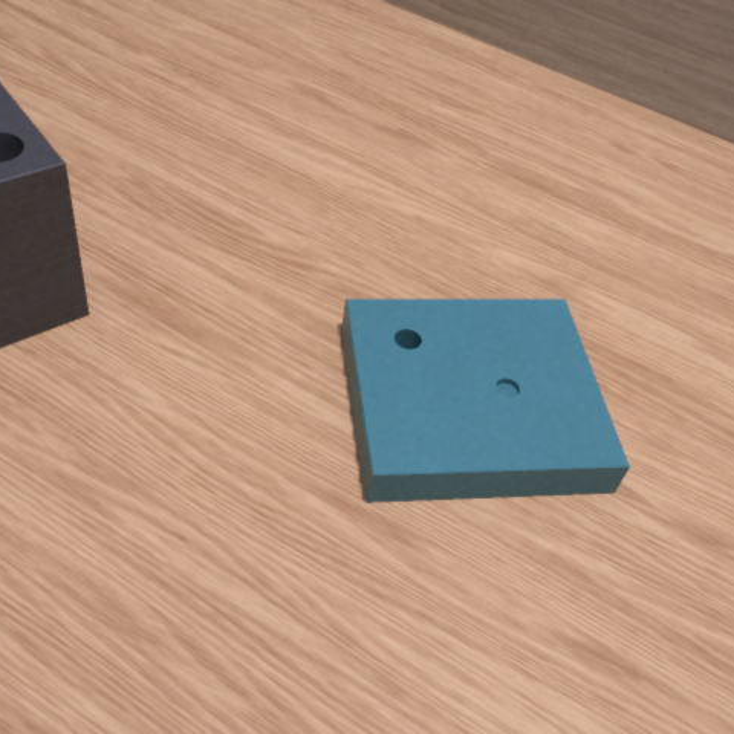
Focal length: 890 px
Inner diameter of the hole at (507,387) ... 1.0 centimeters
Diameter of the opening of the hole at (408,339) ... 1.2 centimeters
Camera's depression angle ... 48°
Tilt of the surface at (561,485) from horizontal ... 90°
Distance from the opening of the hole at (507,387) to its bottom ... 0.3 centimeters
